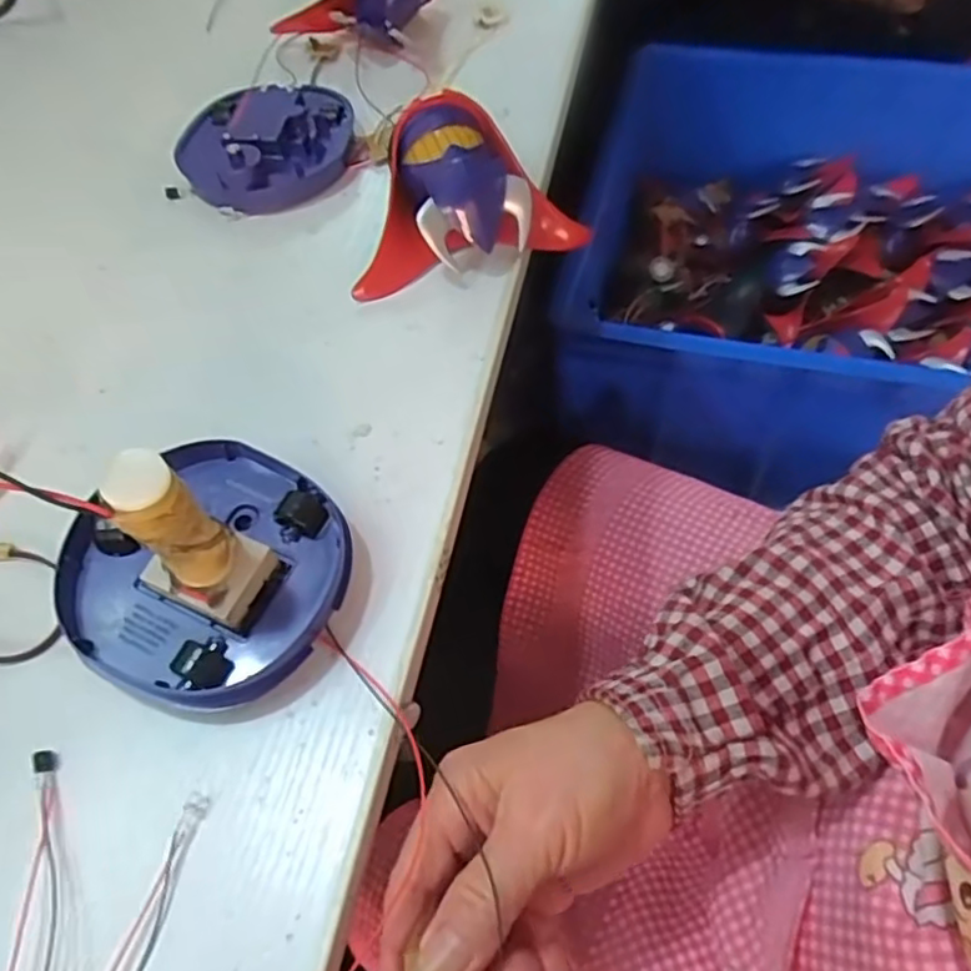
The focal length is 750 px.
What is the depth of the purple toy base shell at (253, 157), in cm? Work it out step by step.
Opposite edges: (174, 150), (352, 150)
Real span ≈ 11.1 cm
Span in the image = 352 - 174 = 178 px
Depth = focal length × real span / span in the image = 750 × 11.1 / 178 = 46.8 cm
